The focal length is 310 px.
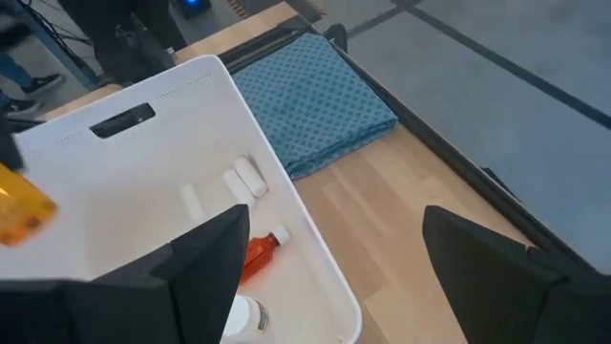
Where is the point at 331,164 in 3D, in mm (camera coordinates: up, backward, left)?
(9, -546, -49)

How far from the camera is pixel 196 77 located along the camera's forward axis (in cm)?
41.0

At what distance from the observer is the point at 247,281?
1.461 ft

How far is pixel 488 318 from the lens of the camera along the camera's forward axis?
0.074 m

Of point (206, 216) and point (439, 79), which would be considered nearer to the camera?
point (206, 216)

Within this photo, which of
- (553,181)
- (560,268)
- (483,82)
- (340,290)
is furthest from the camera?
(483,82)

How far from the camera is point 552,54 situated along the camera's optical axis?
1828mm

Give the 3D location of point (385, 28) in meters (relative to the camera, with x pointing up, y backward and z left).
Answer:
(1.014, -2.200, -0.581)

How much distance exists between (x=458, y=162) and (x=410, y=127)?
0.341 ft

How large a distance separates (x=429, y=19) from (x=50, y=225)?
8.073ft

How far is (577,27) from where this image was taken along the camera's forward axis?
6.313 feet

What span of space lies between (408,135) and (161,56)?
49.2 centimetres

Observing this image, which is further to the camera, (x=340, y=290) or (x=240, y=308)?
(x=240, y=308)

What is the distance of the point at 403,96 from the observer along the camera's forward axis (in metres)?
1.819

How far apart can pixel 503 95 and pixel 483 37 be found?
0.531m

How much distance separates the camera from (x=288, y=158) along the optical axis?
526 mm

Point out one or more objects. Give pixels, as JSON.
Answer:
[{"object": "orange bottle", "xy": [21, 212]}]

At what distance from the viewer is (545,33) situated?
1938 millimetres
